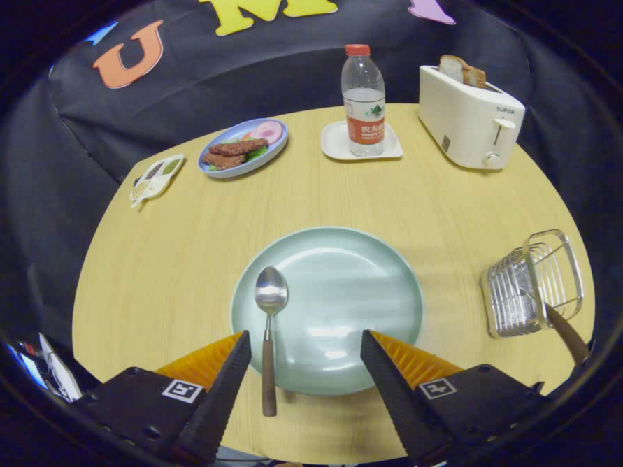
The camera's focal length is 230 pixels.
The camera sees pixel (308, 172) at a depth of 36.2 cm.
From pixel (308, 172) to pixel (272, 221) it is 11.9 cm.
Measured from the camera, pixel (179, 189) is 41.1 cm away.
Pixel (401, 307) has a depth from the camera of 20.5 cm.
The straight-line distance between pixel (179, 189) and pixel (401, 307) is 46.7 cm.
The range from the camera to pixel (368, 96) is 24.4 cm.
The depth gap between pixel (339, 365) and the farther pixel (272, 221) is 13.1 cm.
